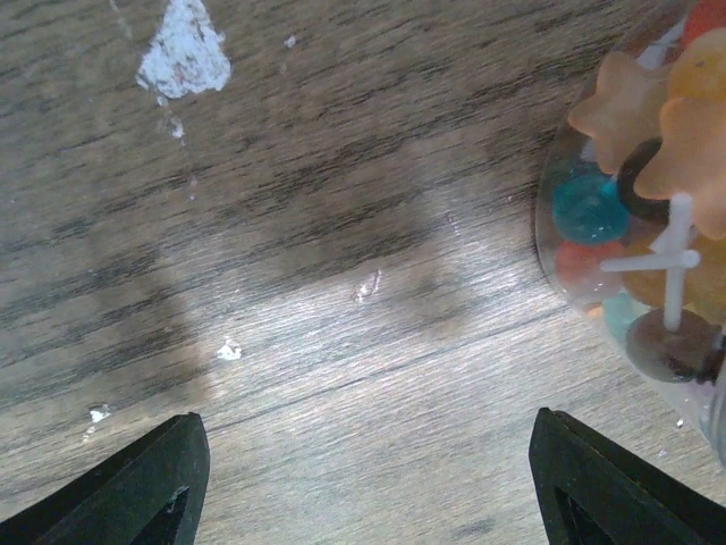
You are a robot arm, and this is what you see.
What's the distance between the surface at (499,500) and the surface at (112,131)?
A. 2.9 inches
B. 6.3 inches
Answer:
B.
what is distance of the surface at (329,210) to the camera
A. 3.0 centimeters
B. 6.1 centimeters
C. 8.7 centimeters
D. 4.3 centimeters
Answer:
C.
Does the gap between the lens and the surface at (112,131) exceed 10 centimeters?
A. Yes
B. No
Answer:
B.
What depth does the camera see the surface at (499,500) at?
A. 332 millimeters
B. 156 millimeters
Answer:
B.
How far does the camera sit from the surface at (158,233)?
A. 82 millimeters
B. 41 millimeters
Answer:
A.
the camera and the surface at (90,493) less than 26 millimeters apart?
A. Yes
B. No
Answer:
B.
